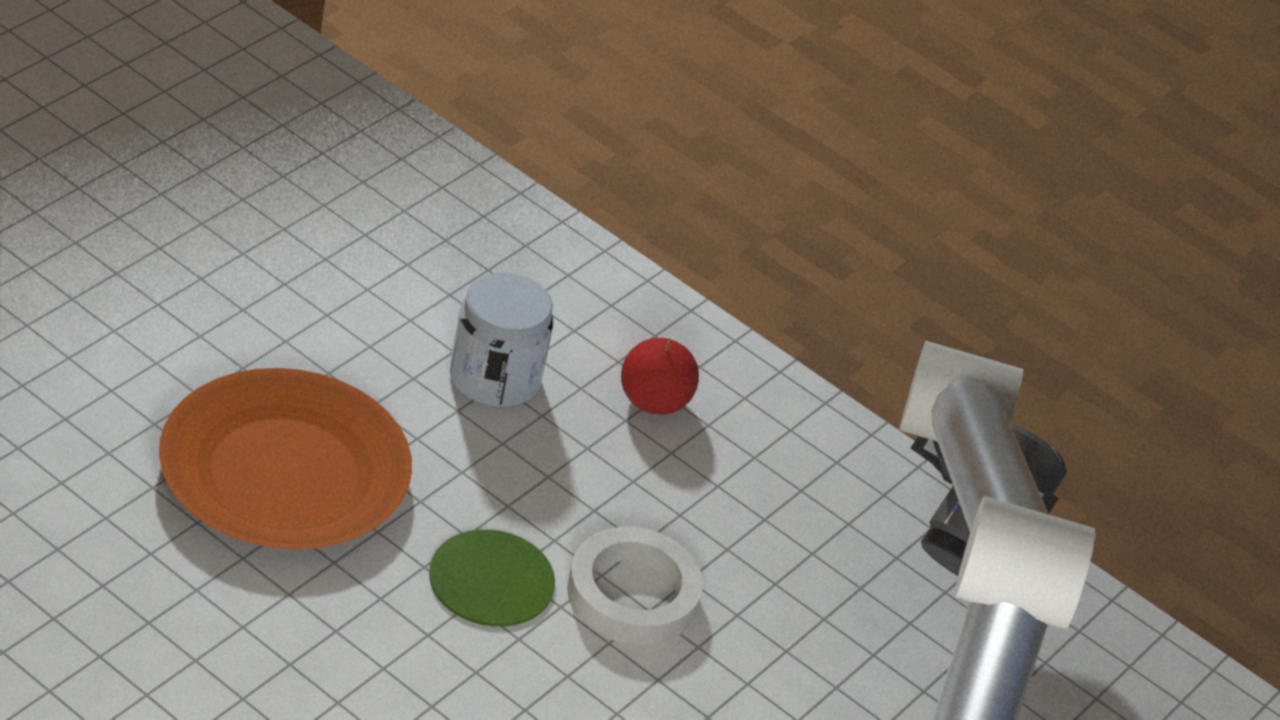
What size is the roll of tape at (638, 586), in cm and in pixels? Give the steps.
Physical span ≈ 10.9 cm
Edges: (570, 569), (698, 601)
Apparent span = sqrt((698 - 570)^2 + (601 - 569)^2) = 132 px
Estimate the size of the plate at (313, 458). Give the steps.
Physical span ≈ 21.1 cm
Edges: (159, 458), (411, 458)
Apparent span = 411 - 159 = 252 px
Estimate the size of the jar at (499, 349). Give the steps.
Physical span ≈ 11.5 cm
Edges: (489, 404), (515, 274)
Apparent span = sqrt((515 - 489)^2 + (404 - 274)^2) = 133 px
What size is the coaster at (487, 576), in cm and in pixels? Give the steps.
Physical span ≈ 10.4 cm
Edges: (430, 565), (553, 590)
Apparent span = sqrt((553 - 430)^2 + (590 - 565)^2) = 126 px
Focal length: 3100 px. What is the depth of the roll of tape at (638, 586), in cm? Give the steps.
Distance from the camera = focal length * physical span / apparent span = 3100 * 10.9 / 132 = 256.0 cm
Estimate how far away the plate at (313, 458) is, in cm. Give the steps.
Distance from the camera = focal length * physical span / apparent span = 3100 * 21.1 / 252 = 259.6 cm
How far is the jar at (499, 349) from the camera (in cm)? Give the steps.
Distance from the camera = focal length * physical span / apparent span = 3100 * 11.5 / 133 = 268.0 cm
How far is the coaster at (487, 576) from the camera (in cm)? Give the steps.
Distance from the camera = focal length * physical span / apparent span = 3100 * 10.4 / 126 = 255.9 cm
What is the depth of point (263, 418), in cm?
264.9
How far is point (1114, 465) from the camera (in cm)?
385.7
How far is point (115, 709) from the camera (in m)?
2.399
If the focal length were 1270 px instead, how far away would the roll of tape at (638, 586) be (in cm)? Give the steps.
Distance from the camera = focal length * physical span / apparent span = 1270 * 10.9 / 132 = 104.9 cm
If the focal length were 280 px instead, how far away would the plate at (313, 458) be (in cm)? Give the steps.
Distance from the camera = focal length * physical span / apparent span = 280 * 21.1 / 252 = 23.4 cm
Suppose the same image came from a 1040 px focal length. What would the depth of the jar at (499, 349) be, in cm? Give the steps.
Distance from the camera = focal length * physical span / apparent span = 1040 * 11.5 / 133 = 89.9 cm
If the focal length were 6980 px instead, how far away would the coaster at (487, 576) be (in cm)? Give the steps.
Distance from the camera = focal length * physical span / apparent span = 6980 * 10.4 / 126 = 576.1 cm
